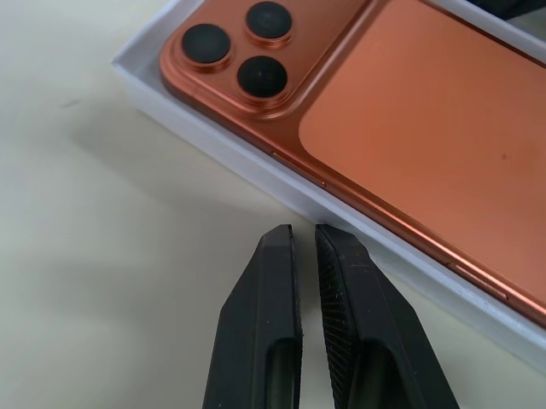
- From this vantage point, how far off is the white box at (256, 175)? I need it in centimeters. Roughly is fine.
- 10 centimeters.
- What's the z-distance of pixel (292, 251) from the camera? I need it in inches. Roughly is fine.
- 3 inches.
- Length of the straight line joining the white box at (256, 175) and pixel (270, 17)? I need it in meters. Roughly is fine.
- 0.05 meters.
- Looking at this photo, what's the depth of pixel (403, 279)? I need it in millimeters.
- 100 millimeters.
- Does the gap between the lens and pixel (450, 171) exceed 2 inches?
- Yep.
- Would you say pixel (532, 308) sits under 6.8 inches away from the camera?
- Yep.
